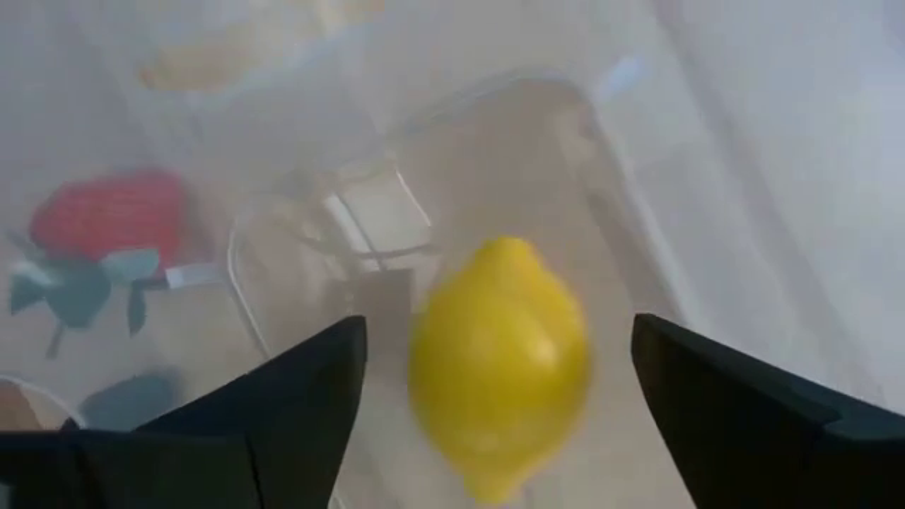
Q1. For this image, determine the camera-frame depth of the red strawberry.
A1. About 138 mm from the camera.

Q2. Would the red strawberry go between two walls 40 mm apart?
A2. Yes.

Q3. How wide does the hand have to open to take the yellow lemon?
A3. 51 mm wide.

